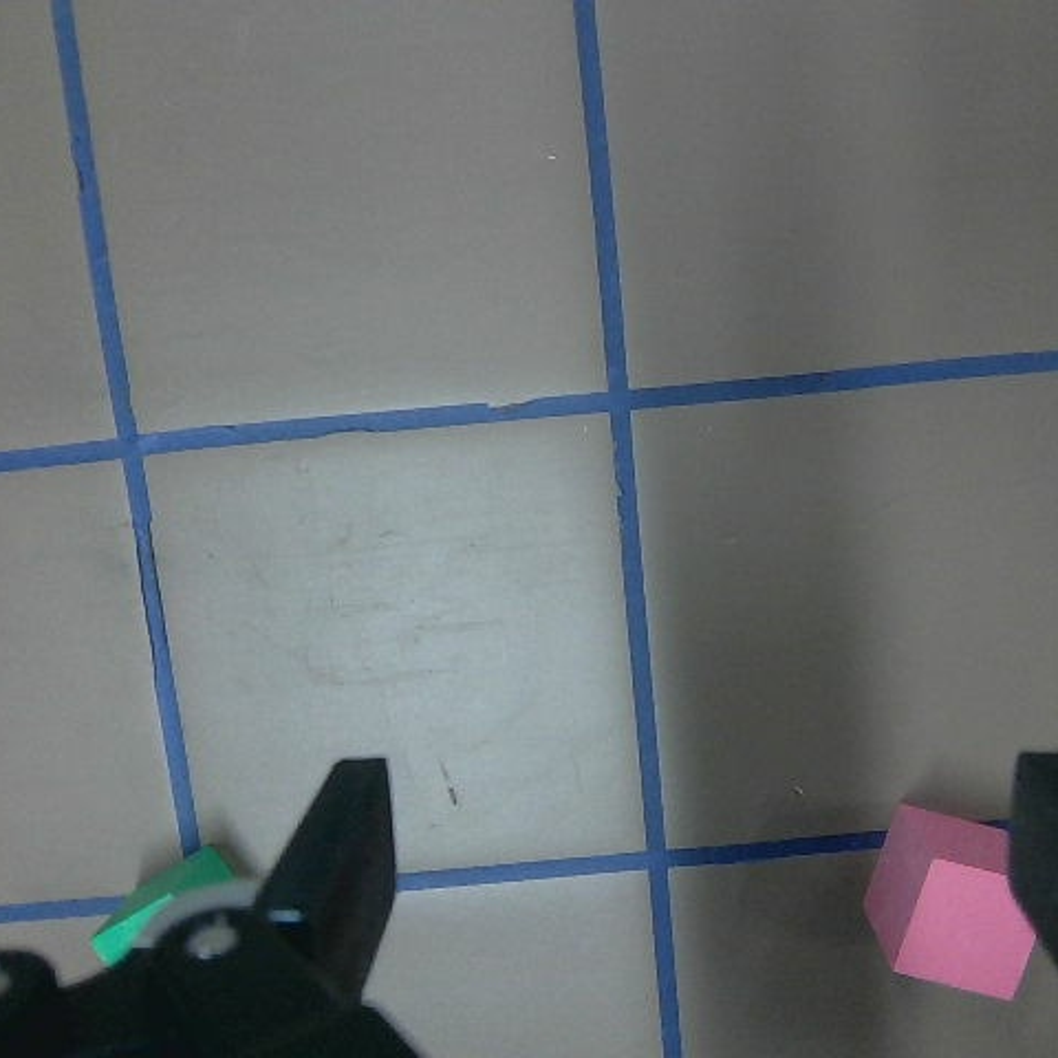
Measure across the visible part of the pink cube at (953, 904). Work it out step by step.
Physical size: about 8.0 cm
Edge pixels: (933, 979), (976, 822)
Apparent size = sqrt((976 - 933)^2 + (979 - 822)^2) = 163 px
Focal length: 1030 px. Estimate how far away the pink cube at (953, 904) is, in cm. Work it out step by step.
Depth = focal length * physical size / apparent size = 1030 * 8.0 / 163 = 50.6 cm
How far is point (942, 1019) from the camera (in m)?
0.556
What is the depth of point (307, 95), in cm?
48.4
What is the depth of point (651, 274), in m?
0.497
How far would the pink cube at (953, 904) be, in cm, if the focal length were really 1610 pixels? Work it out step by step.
Depth = focal length * physical size / apparent size = 1610 * 8.0 / 163 = 79.0 cm
